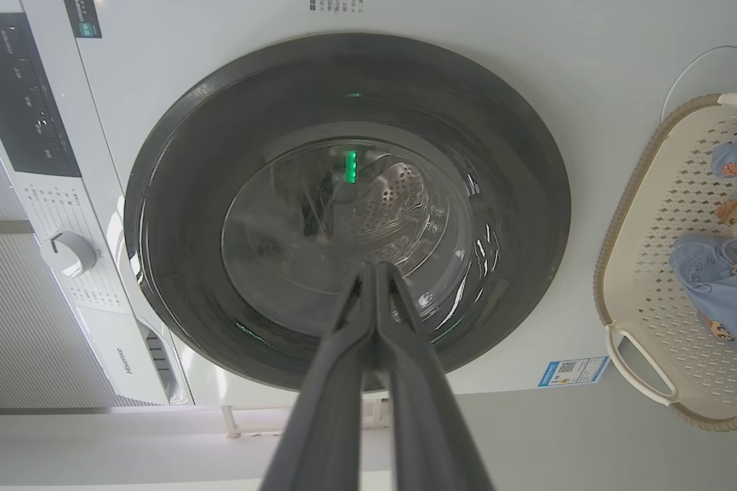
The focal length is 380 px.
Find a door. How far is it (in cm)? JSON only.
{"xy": [180, 166], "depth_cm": 34.7}
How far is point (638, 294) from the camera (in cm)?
49.8
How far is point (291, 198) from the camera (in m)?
0.447
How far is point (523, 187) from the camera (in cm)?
39.2
